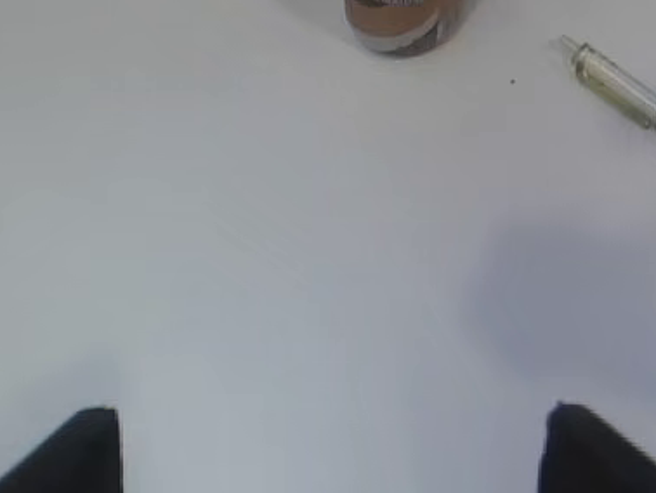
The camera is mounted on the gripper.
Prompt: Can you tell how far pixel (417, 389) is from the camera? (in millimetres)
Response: 372mm

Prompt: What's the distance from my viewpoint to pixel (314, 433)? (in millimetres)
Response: 369mm

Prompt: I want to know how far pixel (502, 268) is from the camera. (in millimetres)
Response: 386mm

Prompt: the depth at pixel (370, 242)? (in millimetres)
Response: 396mm

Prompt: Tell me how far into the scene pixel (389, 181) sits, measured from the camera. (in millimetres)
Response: 405mm

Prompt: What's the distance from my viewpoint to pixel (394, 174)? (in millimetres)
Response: 405mm

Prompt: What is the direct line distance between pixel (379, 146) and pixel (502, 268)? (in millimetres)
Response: 83mm

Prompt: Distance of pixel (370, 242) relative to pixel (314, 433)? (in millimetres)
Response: 90mm

